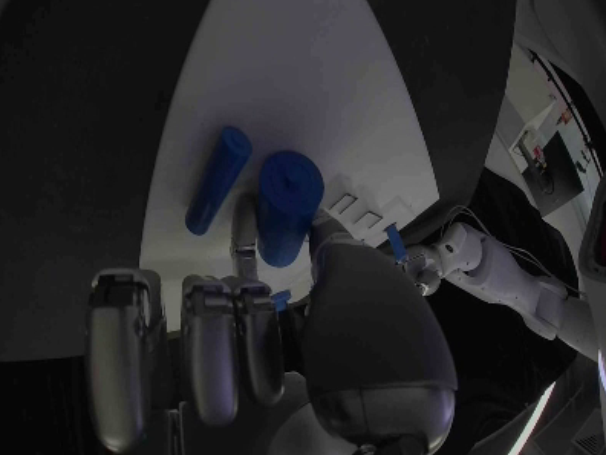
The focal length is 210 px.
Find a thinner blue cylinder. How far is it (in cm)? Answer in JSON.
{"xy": [216, 181], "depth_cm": 8.2}
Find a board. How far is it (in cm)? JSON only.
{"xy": [305, 58], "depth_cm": 6.4}
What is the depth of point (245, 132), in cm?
8.2
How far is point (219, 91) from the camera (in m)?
0.06
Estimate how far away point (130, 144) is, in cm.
6.5
